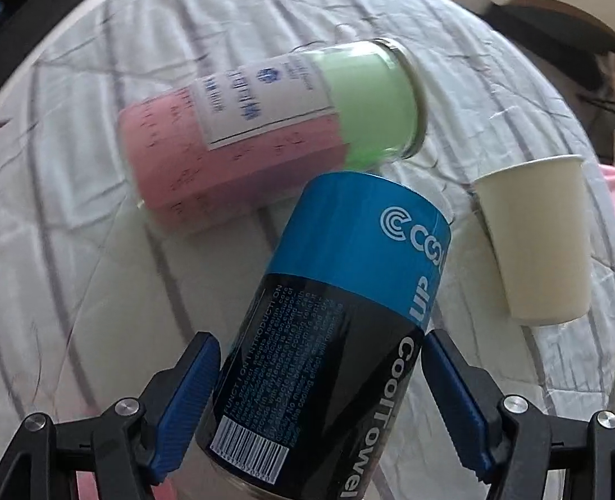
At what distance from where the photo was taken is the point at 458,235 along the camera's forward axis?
7.54 inches

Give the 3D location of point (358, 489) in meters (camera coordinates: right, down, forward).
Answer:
(0.015, 0.074, 0.087)

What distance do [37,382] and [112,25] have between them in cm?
24.7

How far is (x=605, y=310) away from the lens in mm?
198

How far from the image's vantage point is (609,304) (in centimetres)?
20.0

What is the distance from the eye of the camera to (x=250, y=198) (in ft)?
0.428

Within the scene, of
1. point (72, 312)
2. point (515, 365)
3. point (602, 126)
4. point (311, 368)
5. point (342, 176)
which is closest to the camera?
point (311, 368)

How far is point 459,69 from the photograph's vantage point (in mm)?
216

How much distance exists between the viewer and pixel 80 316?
155 mm

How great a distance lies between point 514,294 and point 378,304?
4.59 inches

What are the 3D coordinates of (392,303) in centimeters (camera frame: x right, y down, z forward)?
(2.5, 1.6, 9.8)

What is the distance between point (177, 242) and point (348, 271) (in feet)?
0.350

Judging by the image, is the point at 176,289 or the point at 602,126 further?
the point at 602,126

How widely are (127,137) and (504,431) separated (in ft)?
0.500

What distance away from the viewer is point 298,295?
0.328ft

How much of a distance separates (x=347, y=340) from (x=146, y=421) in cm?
5.7

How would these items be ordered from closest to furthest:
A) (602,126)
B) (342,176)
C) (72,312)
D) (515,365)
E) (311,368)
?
1. (311,368)
2. (342,176)
3. (72,312)
4. (515,365)
5. (602,126)

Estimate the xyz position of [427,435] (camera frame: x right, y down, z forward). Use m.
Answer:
(0.067, 0.105, 0.167)

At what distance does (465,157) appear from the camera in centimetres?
20.2

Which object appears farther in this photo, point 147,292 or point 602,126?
point 602,126

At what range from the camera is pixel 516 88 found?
222 millimetres

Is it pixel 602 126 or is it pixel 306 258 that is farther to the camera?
pixel 602 126

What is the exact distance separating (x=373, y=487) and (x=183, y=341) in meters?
0.131
